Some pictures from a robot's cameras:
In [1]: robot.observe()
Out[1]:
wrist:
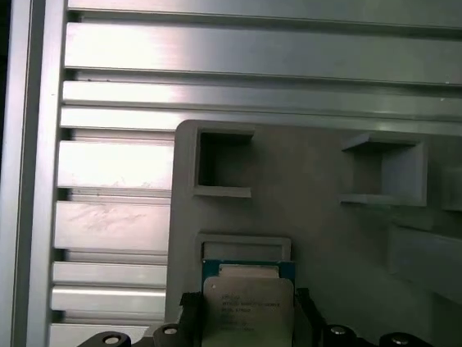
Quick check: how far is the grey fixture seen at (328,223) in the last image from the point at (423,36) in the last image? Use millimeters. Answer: approx. 149 mm
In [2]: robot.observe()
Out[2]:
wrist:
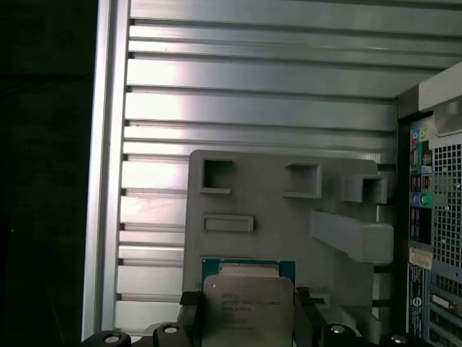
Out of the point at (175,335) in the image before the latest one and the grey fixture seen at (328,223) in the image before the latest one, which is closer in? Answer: the point at (175,335) in the image before the latest one
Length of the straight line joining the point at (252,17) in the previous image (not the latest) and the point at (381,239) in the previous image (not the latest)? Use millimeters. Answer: approx. 171 mm
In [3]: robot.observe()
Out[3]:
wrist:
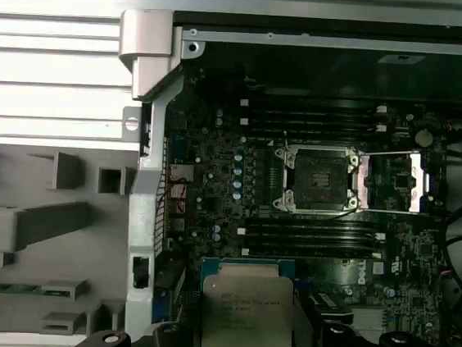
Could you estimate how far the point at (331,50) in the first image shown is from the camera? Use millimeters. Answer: approx. 221 mm
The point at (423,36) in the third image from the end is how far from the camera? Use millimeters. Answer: approx. 229 mm
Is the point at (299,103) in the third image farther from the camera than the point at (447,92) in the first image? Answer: yes
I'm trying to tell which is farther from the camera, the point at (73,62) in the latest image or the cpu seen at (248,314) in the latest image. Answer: the point at (73,62) in the latest image
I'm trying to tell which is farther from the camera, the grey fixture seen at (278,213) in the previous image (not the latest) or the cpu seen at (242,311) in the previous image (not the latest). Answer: the grey fixture
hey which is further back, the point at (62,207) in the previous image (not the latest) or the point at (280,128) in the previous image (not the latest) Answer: the point at (62,207) in the previous image (not the latest)
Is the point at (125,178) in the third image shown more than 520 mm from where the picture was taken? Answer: no
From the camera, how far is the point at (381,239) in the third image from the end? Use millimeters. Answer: approx. 210 mm
